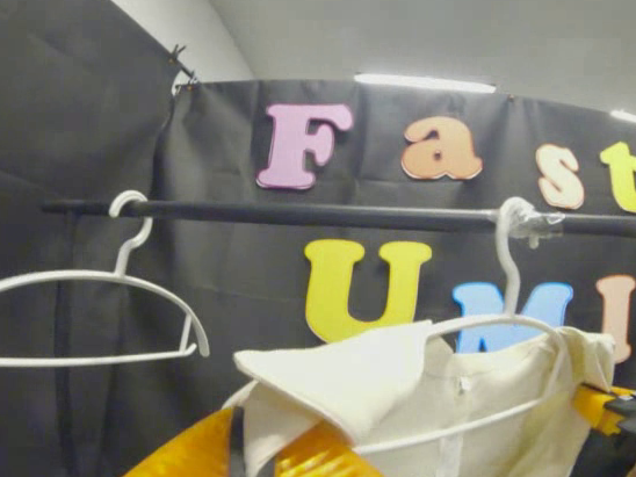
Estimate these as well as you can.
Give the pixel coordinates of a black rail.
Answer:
(412, 217)
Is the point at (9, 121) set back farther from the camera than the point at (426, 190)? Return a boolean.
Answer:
false
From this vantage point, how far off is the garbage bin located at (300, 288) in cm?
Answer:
not in view
